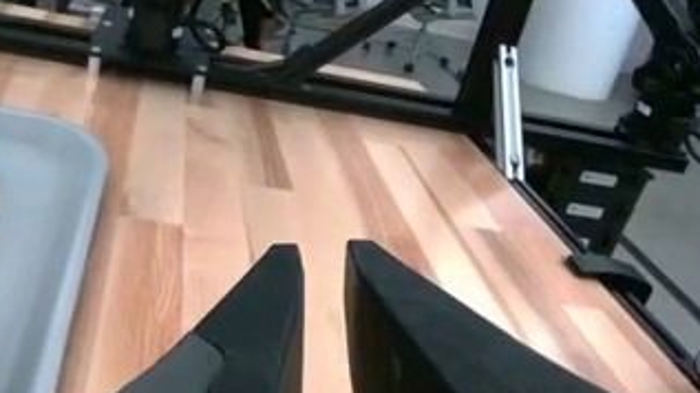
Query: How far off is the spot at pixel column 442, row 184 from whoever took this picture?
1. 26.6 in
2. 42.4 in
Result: 1.
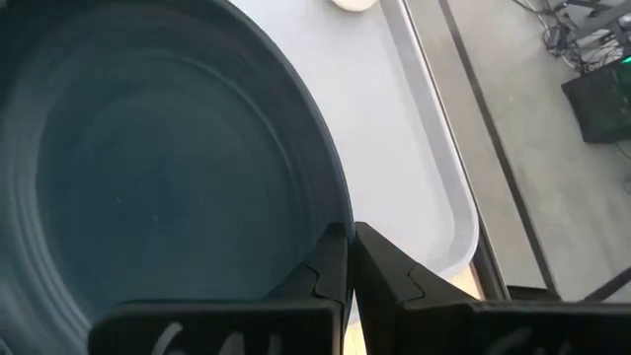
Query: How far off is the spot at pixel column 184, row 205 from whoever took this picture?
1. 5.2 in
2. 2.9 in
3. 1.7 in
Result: 1.
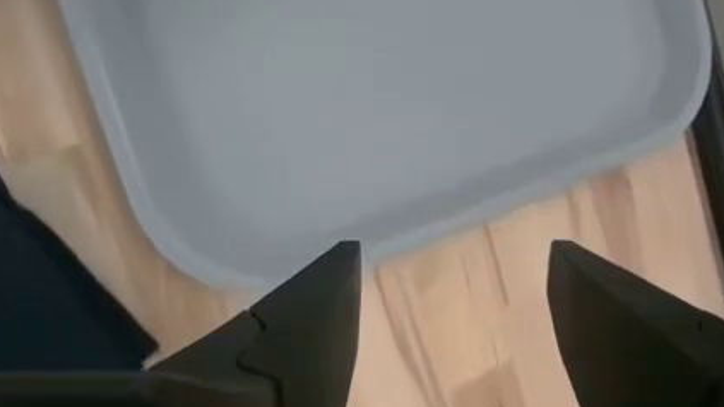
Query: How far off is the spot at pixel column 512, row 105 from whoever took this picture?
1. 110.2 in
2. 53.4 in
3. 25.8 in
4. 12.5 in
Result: 4.
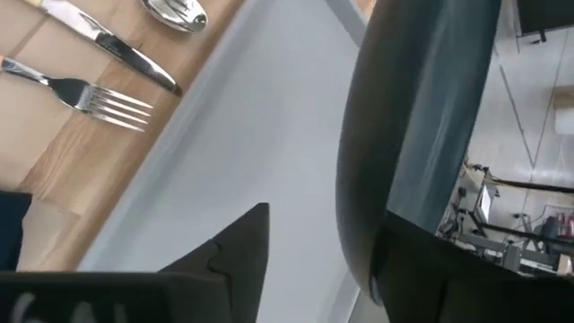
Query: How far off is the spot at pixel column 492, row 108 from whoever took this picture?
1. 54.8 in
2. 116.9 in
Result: 2.
